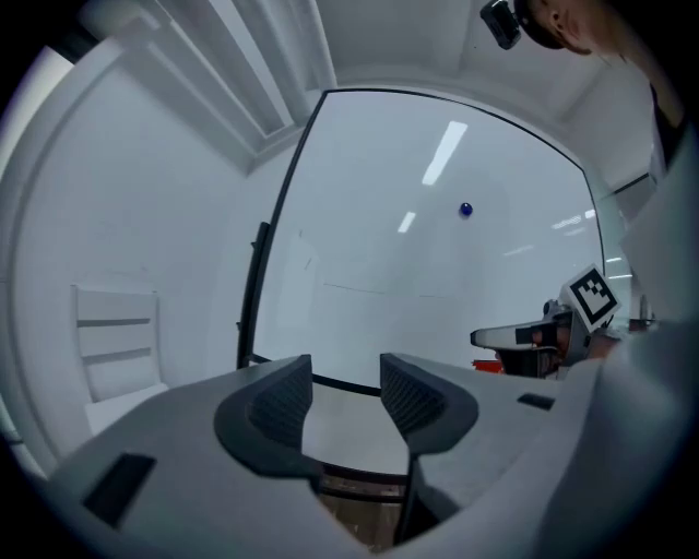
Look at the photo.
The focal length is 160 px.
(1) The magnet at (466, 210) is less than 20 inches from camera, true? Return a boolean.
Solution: true
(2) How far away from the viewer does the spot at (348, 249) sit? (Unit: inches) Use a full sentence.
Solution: The depth of the spot at (348, 249) is 13.8 inches.
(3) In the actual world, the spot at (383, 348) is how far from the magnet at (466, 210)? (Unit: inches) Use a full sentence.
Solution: The straight-line distance between the spot at (383, 348) and the magnet at (466, 210) is 14.1 inches.
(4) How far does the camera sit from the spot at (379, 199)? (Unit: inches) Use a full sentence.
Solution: The spot at (379, 199) appears at a camera distance of 13.9 inches.
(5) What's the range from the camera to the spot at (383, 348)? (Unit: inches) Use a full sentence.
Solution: The camera depth at the spot at (383, 348) is 12.5 inches.
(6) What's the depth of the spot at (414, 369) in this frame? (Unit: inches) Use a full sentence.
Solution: The camera sees the spot at (414, 369) at a depth of 2.7 inches.
